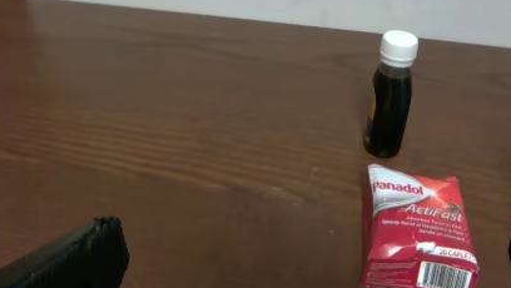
When the bottle @ (387, 115) is dragged toward the photo's centre, which side of it leads, right or left?
left
If the camera pans steadily, which direction, left or right, makes the packet @ (421, 253) drop out of view soonest?
left
